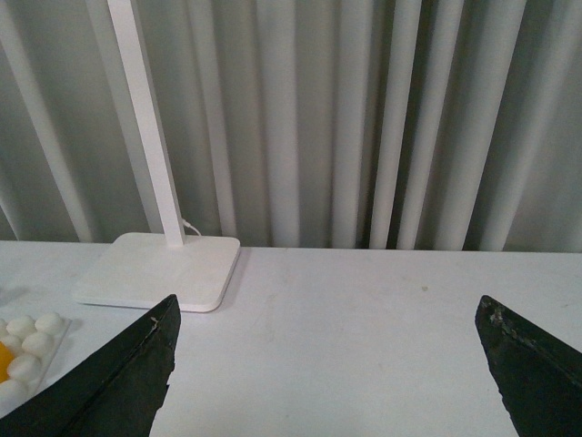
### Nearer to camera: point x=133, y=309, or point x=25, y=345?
point x=25, y=345

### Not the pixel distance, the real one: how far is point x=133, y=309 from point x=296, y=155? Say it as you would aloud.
thirty-two centimetres

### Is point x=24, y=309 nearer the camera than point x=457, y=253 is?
yes

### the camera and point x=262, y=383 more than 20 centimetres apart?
yes

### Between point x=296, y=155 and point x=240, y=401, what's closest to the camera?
point x=240, y=401

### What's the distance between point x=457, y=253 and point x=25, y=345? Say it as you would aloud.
sixty centimetres

